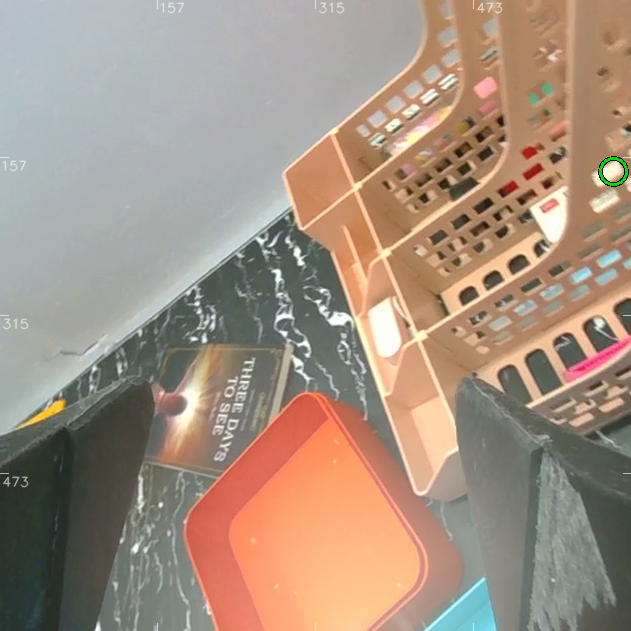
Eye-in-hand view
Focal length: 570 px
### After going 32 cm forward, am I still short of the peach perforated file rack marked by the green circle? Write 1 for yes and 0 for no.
0

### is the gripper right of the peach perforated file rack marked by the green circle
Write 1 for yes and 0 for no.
0

